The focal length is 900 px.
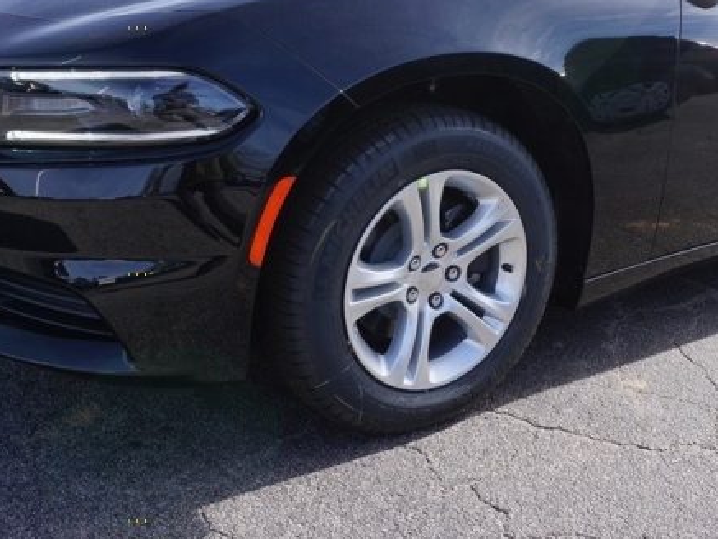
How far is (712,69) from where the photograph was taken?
239cm

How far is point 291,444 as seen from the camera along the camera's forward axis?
2.21 meters

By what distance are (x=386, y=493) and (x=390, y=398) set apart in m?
0.22

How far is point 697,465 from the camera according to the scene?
2151 mm

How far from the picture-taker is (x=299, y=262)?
193 cm

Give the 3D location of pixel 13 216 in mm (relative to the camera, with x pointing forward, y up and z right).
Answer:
(1871, 111, -682)

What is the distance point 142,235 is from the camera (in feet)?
6.00

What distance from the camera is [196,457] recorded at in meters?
2.16

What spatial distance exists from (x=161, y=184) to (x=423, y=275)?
0.66 metres

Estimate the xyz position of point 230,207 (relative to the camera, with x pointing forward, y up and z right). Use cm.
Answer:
(183, 13, -25)

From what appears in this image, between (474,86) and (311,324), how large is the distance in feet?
2.32

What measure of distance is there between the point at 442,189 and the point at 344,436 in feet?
2.13

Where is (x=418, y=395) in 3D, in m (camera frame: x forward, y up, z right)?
(2.21, -0.30, 0.15)

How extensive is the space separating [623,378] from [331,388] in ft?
3.17

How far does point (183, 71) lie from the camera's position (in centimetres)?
179

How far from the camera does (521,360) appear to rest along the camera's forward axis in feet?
8.71

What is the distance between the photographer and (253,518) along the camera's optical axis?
1.95 meters

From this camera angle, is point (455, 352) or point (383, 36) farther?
point (455, 352)

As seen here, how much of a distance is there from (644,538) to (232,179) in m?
1.14

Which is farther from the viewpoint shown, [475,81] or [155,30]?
[475,81]

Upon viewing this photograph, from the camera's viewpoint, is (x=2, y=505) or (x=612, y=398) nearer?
(x=2, y=505)
